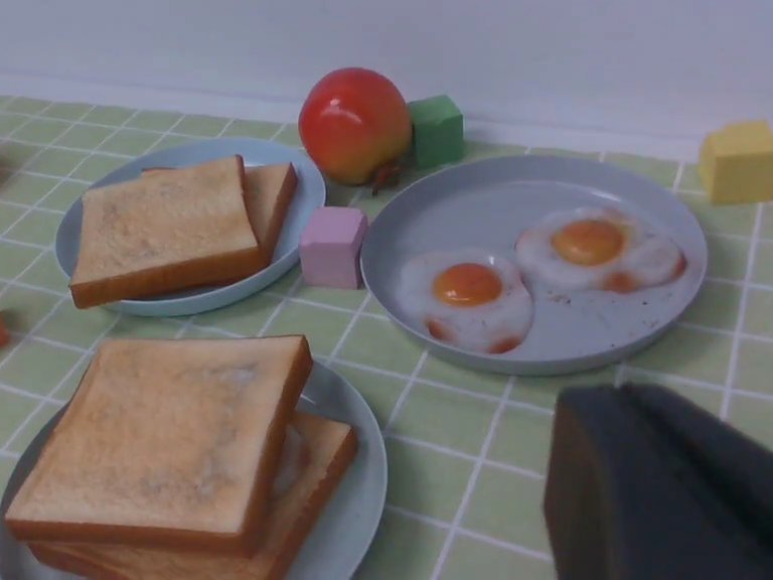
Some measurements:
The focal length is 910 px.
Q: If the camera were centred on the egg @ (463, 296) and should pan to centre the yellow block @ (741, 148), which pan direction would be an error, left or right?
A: left
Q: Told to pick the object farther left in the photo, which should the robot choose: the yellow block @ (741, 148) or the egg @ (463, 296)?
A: the egg
